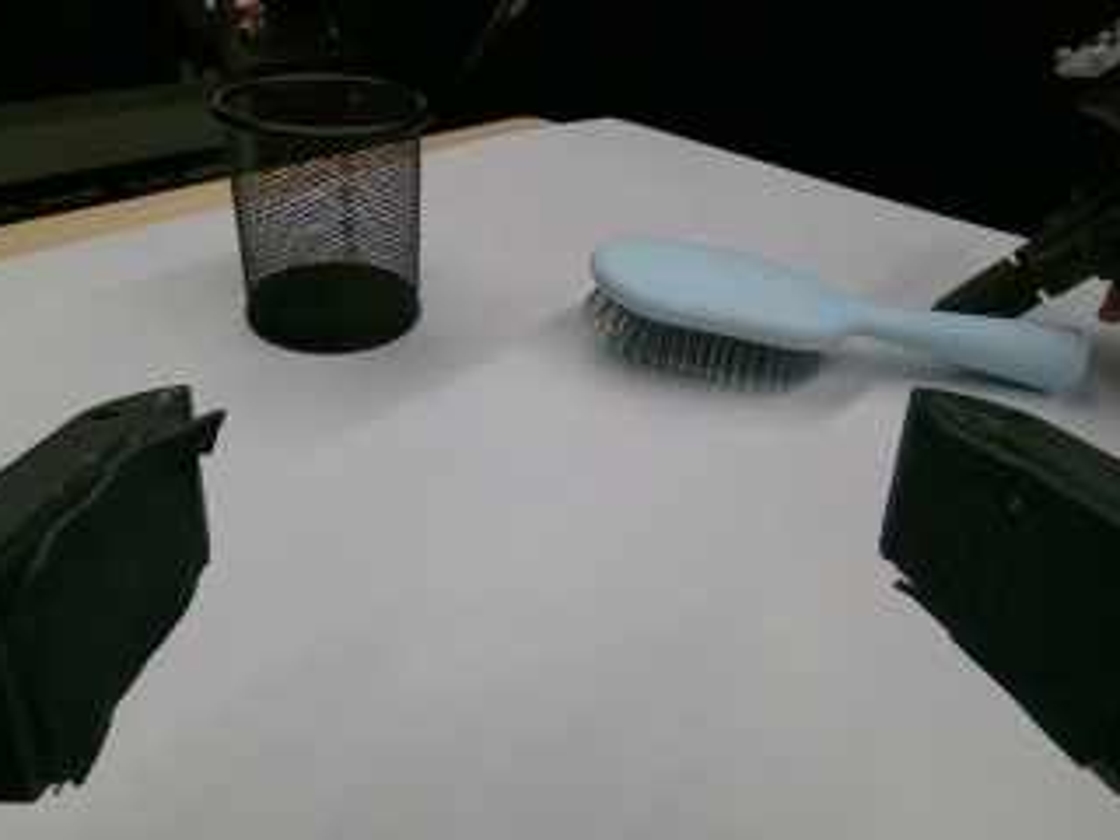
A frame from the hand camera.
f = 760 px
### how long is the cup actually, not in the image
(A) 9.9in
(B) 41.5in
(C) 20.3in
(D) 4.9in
(D)

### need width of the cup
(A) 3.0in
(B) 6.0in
(A)

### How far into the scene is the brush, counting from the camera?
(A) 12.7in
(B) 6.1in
(A)

